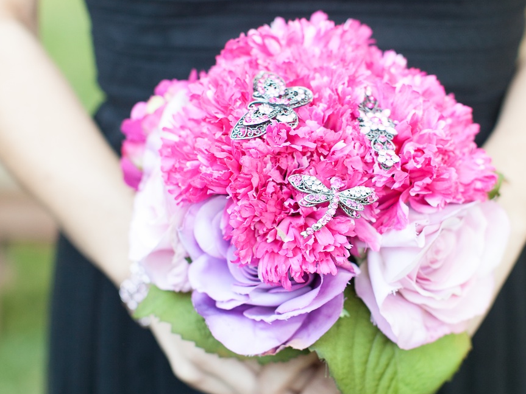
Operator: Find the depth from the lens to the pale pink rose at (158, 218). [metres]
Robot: 0.606 m.
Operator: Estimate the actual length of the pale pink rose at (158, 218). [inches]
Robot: 4.3 in.
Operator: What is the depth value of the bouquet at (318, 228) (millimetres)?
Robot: 541 mm.
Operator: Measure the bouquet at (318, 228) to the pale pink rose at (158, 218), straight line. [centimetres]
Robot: 10.9 cm.
